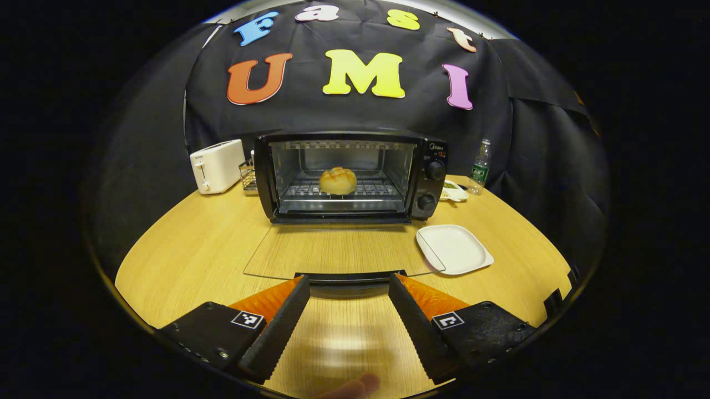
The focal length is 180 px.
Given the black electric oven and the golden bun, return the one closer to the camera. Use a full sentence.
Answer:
From the camera's viewpoint, the closer of the black electric oven and the golden bun is the black electric oven.
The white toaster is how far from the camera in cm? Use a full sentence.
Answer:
From the viewpoint of this photo, the white toaster is 37.7 cm away.
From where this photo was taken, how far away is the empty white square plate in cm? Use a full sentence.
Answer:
Measured from the camera, the empty white square plate is 26.7 cm away.
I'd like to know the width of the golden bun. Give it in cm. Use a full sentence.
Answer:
Measured across, the golden bun comes to 6.8 cm.
